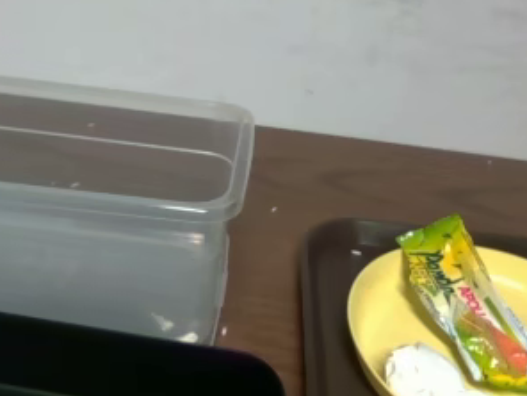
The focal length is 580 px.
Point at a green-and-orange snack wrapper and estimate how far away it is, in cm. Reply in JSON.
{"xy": [506, 361], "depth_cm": 32.3}
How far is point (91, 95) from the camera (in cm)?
39.6
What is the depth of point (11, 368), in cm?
28.6
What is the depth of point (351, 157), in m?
0.559
